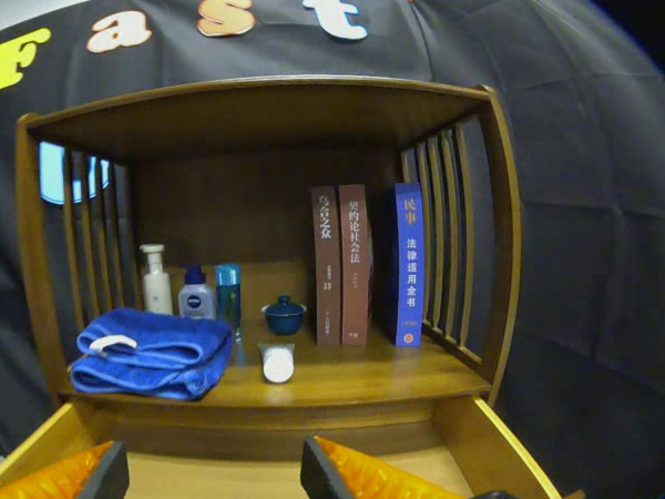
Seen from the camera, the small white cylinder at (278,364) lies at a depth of 40 centimeters.
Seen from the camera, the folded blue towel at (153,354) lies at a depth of 36 centimeters.
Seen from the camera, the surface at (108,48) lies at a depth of 88 centimeters.
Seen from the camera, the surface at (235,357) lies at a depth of 47 centimeters.
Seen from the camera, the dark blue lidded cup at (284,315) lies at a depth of 57 centimeters.
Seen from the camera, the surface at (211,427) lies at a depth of 43 centimeters.
